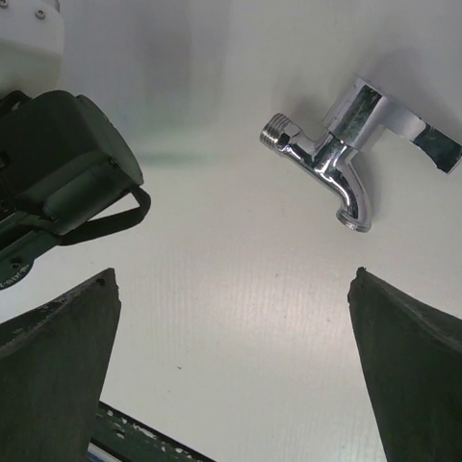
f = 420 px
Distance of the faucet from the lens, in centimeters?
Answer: Roughly 19.7 cm.
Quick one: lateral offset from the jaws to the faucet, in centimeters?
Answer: Right 6.1 cm.
